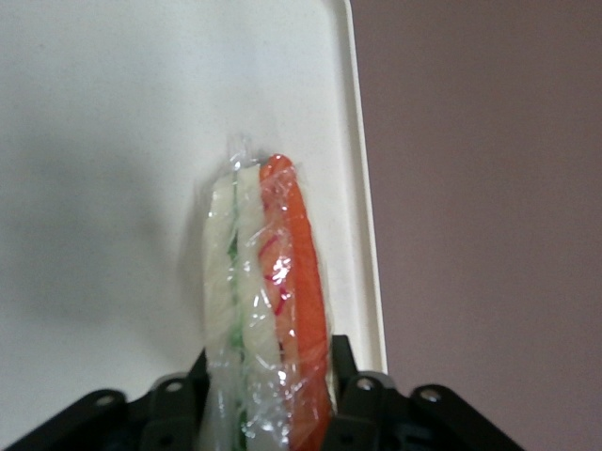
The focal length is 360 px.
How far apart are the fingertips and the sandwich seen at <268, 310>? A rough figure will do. 3 centimetres.
